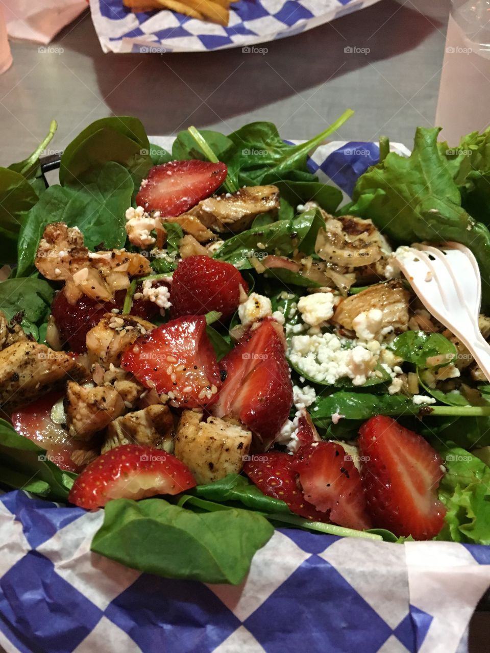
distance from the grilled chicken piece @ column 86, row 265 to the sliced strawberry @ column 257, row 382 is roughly 8.1 centimetres
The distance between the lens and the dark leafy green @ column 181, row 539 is 22.0 centimetres.
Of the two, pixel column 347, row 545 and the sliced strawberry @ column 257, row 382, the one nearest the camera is pixel column 347, row 545.
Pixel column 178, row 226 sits 31.4 centimetres from the camera.
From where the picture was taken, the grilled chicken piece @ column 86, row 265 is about 29.9 centimetres away.
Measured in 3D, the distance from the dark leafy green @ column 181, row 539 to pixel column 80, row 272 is 11.2 centimetres.
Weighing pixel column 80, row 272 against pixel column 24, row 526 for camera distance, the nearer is pixel column 24, row 526.
